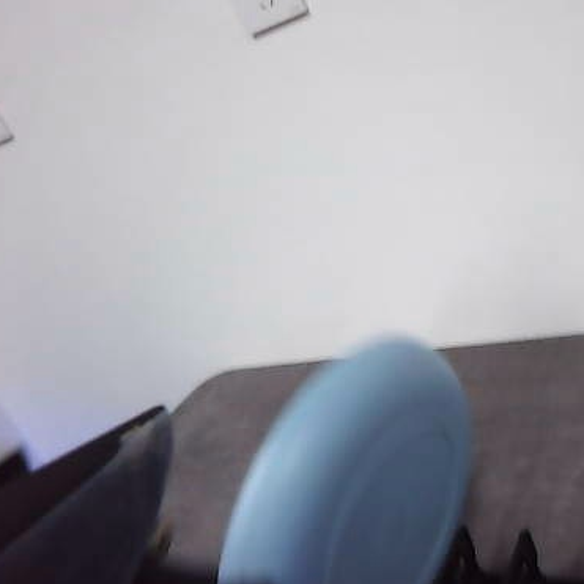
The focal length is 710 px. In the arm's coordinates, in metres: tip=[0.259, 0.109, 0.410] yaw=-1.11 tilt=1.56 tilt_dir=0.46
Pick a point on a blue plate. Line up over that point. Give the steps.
Blue plate: at (353, 502)
Going straight down, the gripper lands: below the image
Offset right in the image ≈ -0.052 m
Offset up in the image ≈ 0.122 m
Image right, in the arm's axes = (cos(yaw), sin(yaw)) = (cos(-1.11), sin(-1.11)) = (0.445, -0.896)
Image up, in the arm's axes = (-sin(yaw), cos(yaw)) = (0.896, 0.445)
Move = offset right × image right + offset up × image up = -0.052 × (0.445, -0.896) + 0.122 × (0.896, 0.445) = (0.086, 0.101) m
Goal = tip + move = (0.259, 0.109) + (0.086, 0.101) = (0.345, 0.210) m
Distance to move = √(0.086² + 0.101²) = 0.133 m
Lined up before moving (within 0.02 m)? 0.133 ≥ 0.02, so no
